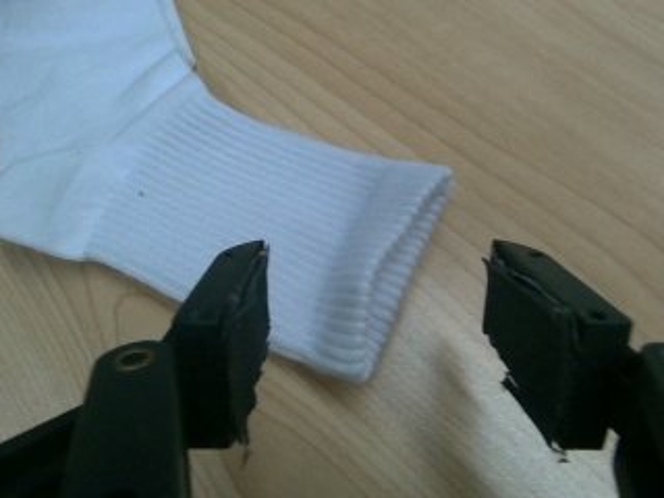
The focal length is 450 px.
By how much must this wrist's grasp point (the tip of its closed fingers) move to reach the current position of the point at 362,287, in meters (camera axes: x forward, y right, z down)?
(0.017, -0.002, 0.003)

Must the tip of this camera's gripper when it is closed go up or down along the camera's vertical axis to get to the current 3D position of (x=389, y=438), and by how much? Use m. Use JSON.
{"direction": "down", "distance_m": 0.044}

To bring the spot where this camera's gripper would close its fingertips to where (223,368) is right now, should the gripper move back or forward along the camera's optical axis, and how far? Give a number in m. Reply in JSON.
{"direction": "back", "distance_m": 0.043}

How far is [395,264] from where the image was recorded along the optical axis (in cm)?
14.0

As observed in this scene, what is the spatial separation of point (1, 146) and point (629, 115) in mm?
246

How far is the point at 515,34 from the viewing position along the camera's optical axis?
19.2cm

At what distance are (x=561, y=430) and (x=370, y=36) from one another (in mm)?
177

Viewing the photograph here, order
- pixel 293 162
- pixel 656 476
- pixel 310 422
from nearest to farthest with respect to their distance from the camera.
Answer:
pixel 656 476 < pixel 310 422 < pixel 293 162

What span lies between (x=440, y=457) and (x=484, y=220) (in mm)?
77

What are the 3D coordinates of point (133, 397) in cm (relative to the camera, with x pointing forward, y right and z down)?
(5.8, -2.5, 1.9)

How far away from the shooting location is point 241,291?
3.09 inches

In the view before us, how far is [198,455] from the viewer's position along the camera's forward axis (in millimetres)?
126

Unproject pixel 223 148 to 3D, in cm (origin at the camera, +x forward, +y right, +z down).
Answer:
(16.6, -4.0, -3.7)

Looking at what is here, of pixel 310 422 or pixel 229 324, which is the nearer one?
pixel 229 324

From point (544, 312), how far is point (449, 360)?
62 millimetres

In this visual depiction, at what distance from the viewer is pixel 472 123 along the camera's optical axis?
0.172 metres

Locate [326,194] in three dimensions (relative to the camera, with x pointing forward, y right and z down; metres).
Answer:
(0.153, -0.002, -0.019)

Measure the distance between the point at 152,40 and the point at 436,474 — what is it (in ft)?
0.658

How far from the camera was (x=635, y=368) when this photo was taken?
6.6cm

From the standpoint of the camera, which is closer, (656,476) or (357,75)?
(656,476)

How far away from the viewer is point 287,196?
0.508 feet

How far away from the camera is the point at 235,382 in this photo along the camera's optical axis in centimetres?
7.2

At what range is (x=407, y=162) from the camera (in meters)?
0.156

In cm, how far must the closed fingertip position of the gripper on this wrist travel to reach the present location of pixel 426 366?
3.8

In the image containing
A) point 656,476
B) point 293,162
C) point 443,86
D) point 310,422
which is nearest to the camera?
point 656,476

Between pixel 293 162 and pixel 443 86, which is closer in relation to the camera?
pixel 293 162

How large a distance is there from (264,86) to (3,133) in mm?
107
